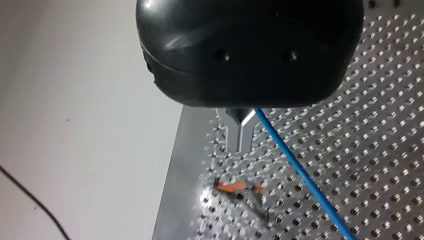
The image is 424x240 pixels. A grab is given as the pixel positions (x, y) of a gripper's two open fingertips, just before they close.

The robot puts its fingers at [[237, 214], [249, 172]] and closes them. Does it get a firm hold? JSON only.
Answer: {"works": true}

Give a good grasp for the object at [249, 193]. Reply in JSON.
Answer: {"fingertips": [[232, 216], [249, 169]]}

